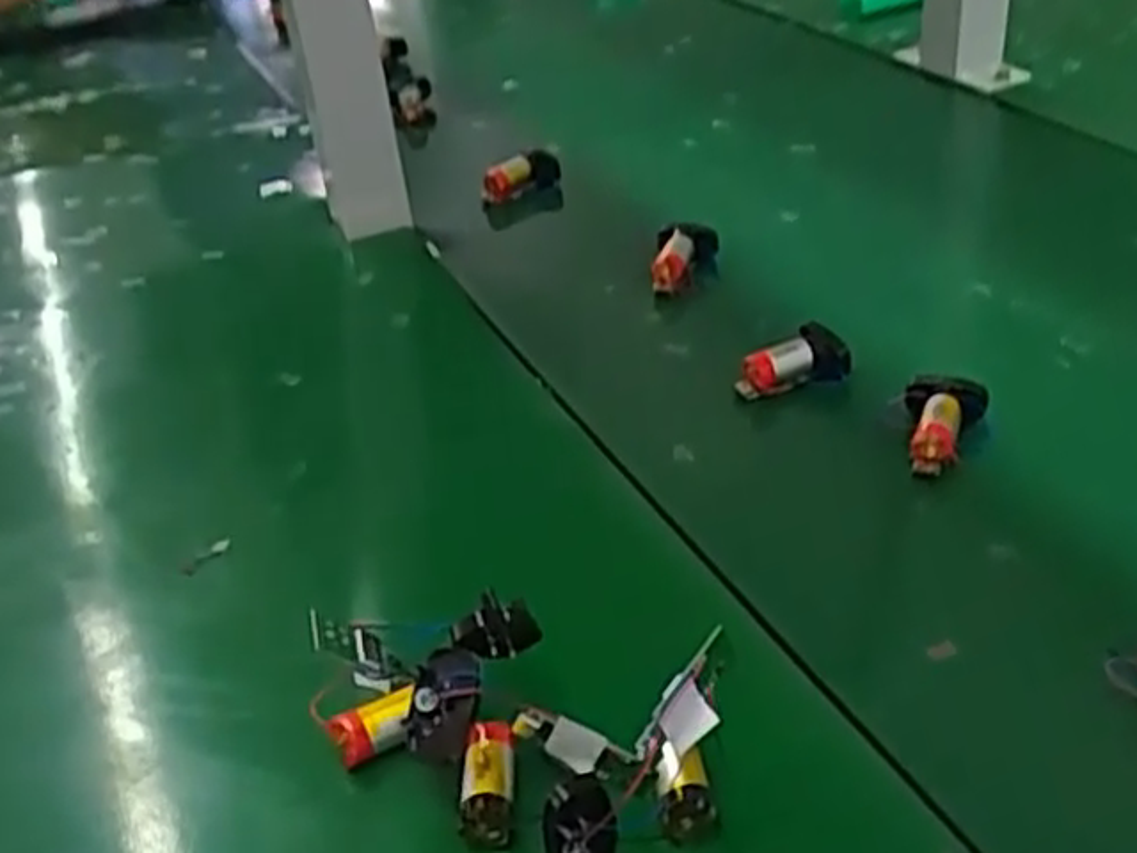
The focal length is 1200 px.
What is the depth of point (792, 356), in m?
0.527
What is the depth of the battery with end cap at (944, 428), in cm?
49.1
